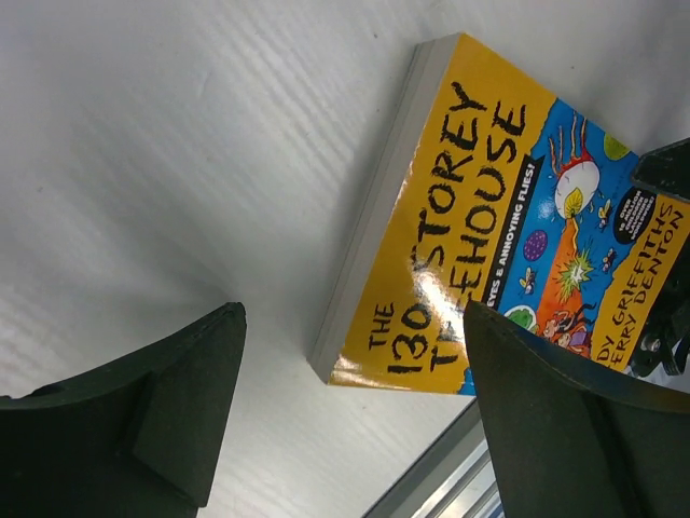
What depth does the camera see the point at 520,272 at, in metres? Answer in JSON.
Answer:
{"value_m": 0.185}
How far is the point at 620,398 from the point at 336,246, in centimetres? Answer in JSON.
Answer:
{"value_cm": 11.3}
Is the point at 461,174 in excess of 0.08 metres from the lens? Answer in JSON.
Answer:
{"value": true}
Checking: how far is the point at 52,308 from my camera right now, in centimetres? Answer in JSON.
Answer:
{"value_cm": 12.5}
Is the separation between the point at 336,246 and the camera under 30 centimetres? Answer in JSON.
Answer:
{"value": true}
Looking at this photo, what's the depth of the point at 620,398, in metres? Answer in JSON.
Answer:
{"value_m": 0.064}
